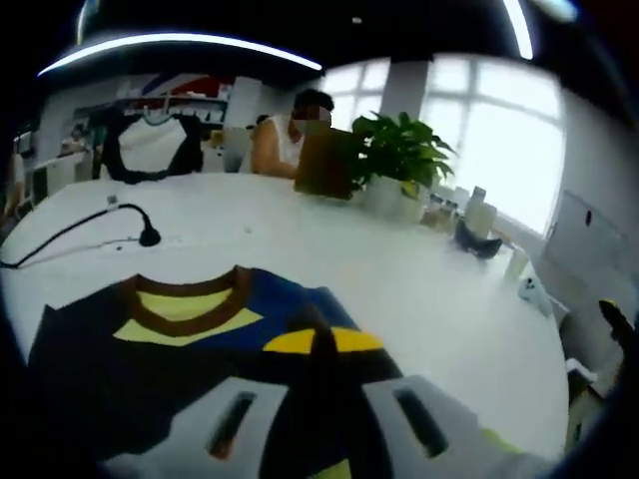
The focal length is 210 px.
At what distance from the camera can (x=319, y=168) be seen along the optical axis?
704 mm

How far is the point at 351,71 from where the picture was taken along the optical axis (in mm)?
2759

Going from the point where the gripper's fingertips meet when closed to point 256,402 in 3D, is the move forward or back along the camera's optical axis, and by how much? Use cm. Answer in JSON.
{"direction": "back", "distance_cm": 7.8}

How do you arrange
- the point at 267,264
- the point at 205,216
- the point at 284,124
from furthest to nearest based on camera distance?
the point at 284,124
the point at 205,216
the point at 267,264

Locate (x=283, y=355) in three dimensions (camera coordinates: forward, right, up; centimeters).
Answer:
(7.7, -1.8, -5.1)

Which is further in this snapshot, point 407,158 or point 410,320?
point 407,158

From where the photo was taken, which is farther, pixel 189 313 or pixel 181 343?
pixel 189 313

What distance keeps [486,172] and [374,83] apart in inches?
81.94

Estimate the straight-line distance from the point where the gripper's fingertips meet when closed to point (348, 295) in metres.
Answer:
0.122

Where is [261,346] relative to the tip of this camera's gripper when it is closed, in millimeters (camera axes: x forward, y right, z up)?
(18, -48, -36)

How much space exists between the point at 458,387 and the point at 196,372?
0.222 meters

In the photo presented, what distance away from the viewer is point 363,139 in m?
0.632

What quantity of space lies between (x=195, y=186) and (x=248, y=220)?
0.307 metres

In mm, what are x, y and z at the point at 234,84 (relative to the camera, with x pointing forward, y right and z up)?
(3451, -2070, 3441)

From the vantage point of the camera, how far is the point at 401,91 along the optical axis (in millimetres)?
2098

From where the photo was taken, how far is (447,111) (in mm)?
1738

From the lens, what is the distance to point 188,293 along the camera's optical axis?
6.54 inches

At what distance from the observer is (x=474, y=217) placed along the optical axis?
664 mm

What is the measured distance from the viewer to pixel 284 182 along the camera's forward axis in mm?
833

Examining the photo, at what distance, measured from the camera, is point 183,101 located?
2919mm

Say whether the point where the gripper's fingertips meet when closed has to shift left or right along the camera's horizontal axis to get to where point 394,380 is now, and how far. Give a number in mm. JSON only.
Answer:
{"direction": "right", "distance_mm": 25}

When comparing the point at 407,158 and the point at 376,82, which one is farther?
the point at 376,82

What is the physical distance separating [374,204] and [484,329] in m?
0.524

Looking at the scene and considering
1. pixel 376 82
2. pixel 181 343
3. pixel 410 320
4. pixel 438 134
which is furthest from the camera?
pixel 376 82

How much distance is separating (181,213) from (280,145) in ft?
2.445

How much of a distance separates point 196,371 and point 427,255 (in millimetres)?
456

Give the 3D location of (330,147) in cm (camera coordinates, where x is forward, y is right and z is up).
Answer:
(67.4, 1.9, 30.8)
